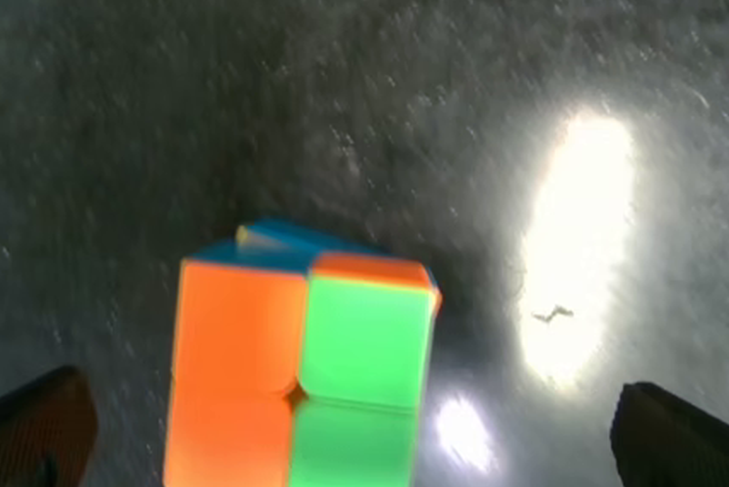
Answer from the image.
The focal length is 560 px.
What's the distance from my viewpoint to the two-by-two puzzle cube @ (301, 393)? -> Close to 11.2 centimeters.
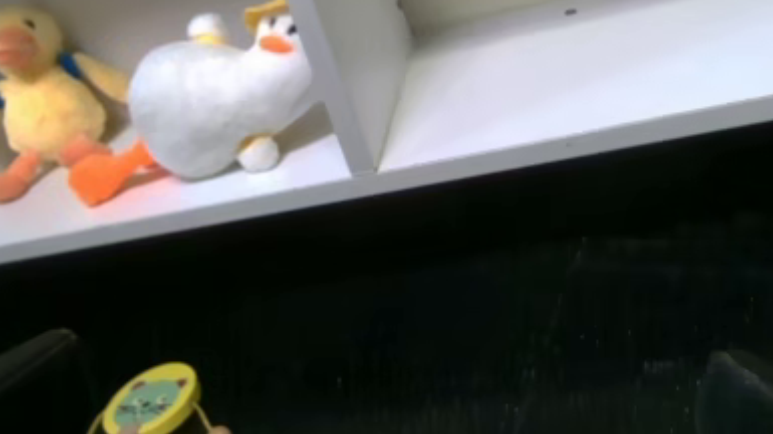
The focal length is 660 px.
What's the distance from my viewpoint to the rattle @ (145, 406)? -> Close to 33.3 centimeters.
